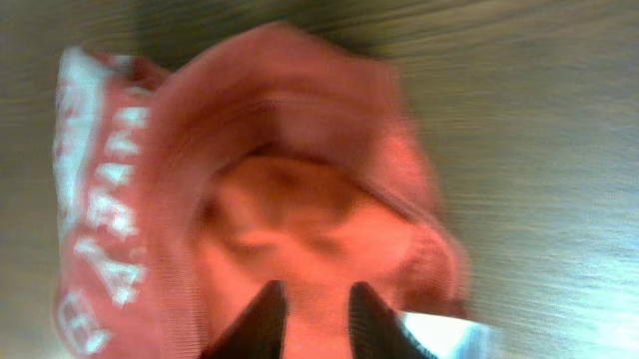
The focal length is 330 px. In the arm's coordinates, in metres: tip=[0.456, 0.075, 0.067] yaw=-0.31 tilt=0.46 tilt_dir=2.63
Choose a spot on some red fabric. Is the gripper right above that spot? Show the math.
Red fabric: at (276, 185)
Going straight down, the gripper lands at: (364, 231)
Offset right in the picture ≈ -0.032 m
Offset up in the picture ≈ 0.019 m
Picture right, in the arm's axes = (cos(yaw), sin(yaw)) = (cos(-0.31), sin(-0.31)) = (0.952, -0.305)
Picture up, in the arm's axes = (-sin(yaw), cos(yaw)) = (0.305, 0.952)
Move = offset right × picture right + offset up × picture up = -0.032 × (0.952, -0.305) + 0.019 × (0.305, 0.952) = (-0.025, 0.028) m
Goal = tip + move = (0.456, 0.075) + (-0.025, 0.028) = (0.431, 0.103) m
Distance to move = √((-0.025)² + 0.028²) = 0.038 m
Lined up (within 0.02 m)? 0.038 ≥ 0.02, so no
